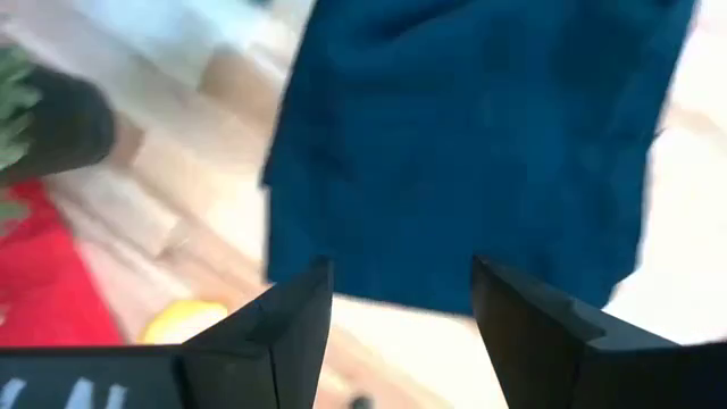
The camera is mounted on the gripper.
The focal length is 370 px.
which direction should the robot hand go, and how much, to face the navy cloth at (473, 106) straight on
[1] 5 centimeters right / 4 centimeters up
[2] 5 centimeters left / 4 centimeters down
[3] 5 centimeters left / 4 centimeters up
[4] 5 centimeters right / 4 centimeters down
[1]
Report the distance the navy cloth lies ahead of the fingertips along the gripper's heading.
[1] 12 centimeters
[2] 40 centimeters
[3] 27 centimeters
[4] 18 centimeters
[1]
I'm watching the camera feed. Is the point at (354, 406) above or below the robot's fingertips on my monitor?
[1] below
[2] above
[1]
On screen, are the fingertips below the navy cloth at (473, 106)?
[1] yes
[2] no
[1]
